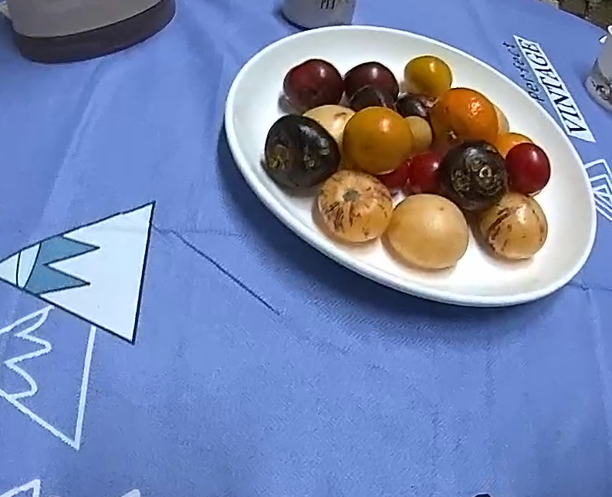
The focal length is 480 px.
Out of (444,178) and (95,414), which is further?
(444,178)

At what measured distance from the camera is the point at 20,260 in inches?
9.80

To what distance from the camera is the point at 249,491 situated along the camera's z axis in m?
0.20

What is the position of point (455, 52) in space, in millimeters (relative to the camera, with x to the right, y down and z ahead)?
(126, -173, 370)

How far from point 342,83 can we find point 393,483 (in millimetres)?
250

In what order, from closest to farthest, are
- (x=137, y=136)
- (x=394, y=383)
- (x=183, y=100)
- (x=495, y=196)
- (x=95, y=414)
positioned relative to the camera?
1. (x=95, y=414)
2. (x=394, y=383)
3. (x=495, y=196)
4. (x=137, y=136)
5. (x=183, y=100)

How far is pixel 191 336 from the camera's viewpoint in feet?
0.78

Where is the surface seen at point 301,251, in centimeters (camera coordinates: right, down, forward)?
(-0.3, 0.2, 27.3)

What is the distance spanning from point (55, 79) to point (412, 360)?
35.4 cm

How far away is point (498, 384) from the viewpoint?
0.24 m

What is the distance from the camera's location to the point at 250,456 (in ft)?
0.68

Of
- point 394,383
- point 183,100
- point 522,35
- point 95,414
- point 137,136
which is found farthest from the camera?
point 522,35

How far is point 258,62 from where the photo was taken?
12.48 inches

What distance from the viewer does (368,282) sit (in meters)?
0.27

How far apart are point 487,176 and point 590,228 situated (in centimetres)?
9.4

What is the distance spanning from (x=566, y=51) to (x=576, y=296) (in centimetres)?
38.6

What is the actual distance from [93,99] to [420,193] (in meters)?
0.25

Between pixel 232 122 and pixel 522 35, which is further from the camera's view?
pixel 522 35

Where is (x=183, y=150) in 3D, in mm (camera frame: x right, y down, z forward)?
(-80, -68, 308)

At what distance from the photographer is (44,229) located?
0.861 ft

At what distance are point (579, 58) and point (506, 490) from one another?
534mm

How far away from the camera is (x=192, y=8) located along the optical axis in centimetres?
42.3

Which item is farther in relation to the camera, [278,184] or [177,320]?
[278,184]
